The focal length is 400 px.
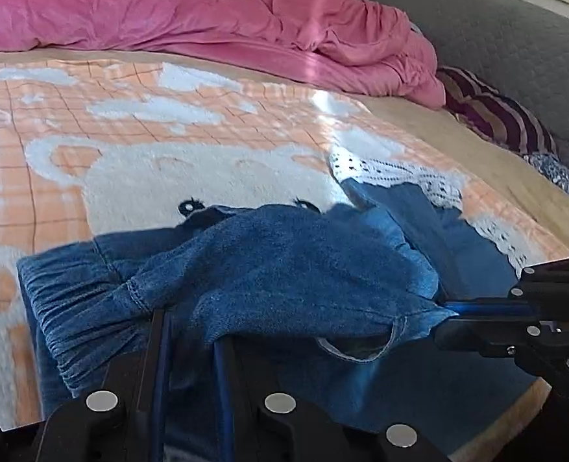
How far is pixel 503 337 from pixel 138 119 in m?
0.437

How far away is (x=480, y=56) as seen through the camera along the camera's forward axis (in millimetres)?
1485

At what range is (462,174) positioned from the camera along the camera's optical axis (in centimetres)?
66.5

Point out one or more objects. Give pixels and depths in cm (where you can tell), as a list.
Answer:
- rolled pink duvet (129, 8): 73.8 cm
- grey headboard (518, 47)

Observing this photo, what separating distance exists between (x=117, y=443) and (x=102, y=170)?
311 mm

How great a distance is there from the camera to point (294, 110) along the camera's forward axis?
66.4 centimetres

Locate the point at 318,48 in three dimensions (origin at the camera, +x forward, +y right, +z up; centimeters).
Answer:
(93.3, 10.3, 45.2)

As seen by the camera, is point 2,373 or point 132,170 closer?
point 2,373

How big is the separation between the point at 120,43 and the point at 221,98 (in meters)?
0.370

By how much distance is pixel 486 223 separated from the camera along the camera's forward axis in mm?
471

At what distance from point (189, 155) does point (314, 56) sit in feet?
2.151

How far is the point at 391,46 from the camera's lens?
3.430 ft

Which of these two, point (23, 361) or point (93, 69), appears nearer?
point (23, 361)

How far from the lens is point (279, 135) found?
0.524m

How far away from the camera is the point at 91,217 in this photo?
0.272 metres

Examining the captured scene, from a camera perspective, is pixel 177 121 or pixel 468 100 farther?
pixel 468 100

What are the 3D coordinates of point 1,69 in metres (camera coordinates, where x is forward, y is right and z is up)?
(0.473, -0.431, 0.262)

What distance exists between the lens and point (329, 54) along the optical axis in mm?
940
